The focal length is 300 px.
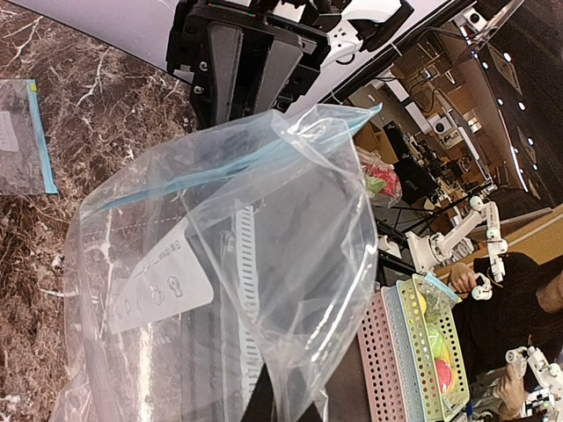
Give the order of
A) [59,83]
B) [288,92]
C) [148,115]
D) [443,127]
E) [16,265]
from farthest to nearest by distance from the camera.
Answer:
[443,127]
[148,115]
[59,83]
[16,265]
[288,92]

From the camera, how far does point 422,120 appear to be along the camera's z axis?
702mm

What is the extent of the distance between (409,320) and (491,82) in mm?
5111

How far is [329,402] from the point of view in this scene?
0.443 m

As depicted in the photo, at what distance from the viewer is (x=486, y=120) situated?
12.964 ft

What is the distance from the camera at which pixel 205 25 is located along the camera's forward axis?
146 mm

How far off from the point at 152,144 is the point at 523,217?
256.6 centimetres

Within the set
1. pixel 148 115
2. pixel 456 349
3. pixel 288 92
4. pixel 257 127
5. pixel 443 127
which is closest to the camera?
pixel 257 127

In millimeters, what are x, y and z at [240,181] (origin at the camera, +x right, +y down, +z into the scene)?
(-12, -12, 112)

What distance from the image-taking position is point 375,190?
2.480ft

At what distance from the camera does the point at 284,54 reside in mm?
155

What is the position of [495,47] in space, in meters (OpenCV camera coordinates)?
(3.529, -2.621, 3.392)

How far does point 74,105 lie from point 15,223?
0.218 metres

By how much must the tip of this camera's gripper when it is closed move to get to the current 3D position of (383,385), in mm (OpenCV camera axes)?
(207, 277, 396)

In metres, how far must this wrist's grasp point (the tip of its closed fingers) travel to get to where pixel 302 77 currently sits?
0.180

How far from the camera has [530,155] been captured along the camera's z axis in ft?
11.855

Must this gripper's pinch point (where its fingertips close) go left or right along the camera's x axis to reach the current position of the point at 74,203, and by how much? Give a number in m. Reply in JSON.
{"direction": "left", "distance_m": 0.255}

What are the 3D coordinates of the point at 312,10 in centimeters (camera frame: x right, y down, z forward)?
(3.5, -18.4, 23.2)

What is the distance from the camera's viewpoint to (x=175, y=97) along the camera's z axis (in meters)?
0.553

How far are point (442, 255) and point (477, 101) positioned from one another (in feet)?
15.002

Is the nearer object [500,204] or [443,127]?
[443,127]

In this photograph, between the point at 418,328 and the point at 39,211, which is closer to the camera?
the point at 39,211

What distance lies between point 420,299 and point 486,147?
195.50 inches

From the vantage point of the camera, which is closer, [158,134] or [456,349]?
[158,134]

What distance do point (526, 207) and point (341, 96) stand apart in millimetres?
2234

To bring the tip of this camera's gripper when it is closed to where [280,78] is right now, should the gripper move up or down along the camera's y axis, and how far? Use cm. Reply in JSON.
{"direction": "up", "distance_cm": 12.8}

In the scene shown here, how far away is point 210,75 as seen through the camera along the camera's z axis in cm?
15.0
